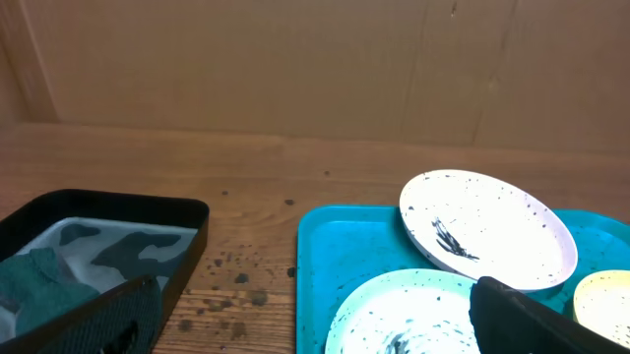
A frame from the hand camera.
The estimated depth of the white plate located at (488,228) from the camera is 380 mm.
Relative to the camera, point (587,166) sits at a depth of 559 mm.
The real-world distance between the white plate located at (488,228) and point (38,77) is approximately 751 mm.
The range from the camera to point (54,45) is 528 mm.
